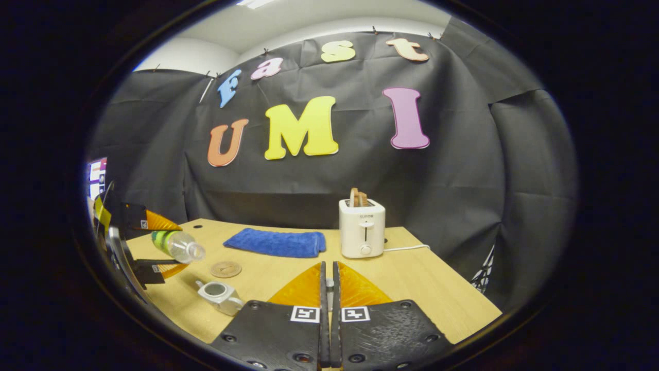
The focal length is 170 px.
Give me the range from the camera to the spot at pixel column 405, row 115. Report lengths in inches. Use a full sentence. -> From the lens, the spot at pixel column 405, row 115 is about 20.7 inches away.
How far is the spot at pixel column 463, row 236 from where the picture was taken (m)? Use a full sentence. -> The estimated depth of the spot at pixel column 463, row 236 from the camera is 0.507 metres.
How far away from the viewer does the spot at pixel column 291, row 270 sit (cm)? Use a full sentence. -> The camera sees the spot at pixel column 291, row 270 at a depth of 37.4 centimetres.
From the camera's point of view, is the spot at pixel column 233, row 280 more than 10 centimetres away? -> yes
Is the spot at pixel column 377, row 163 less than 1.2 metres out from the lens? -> yes
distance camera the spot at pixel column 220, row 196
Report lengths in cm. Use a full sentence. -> The spot at pixel column 220, row 196 is at a depth of 75.8 centimetres.
